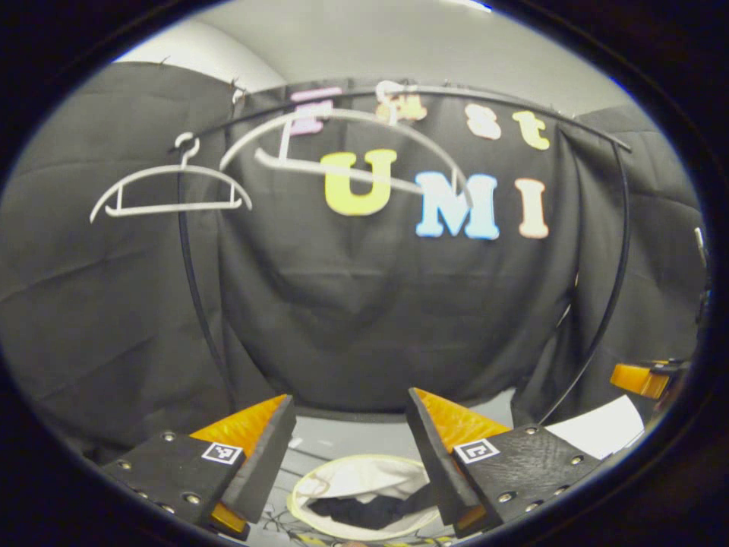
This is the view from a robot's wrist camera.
Operator: Find the distance between the point at x=168, y=233 and the camera. (in centimeters)
Robot: 76.1
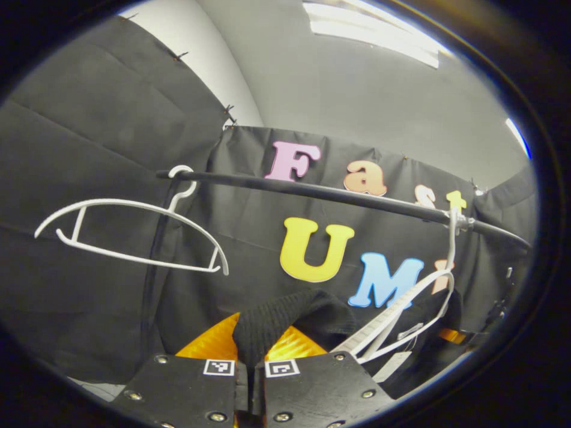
Operator: Find the distance between the smooth dark round rail at pixel x=334, y=195 and the camera. (in centimeters)
Robot: 22.9
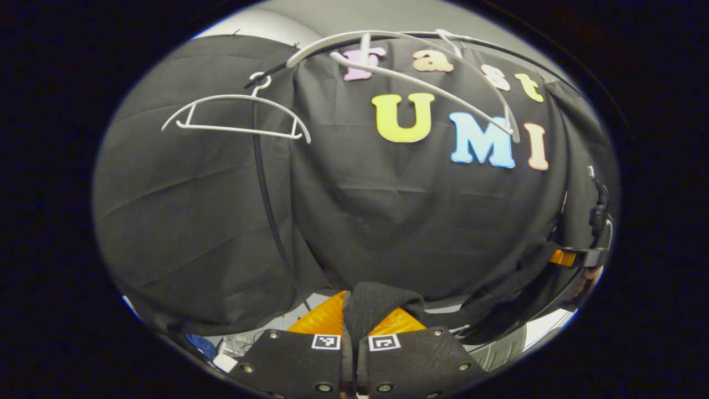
Operator: Find the distance between the point at x=350, y=256 and the camera. (in centimeters)
Robot: 110.1
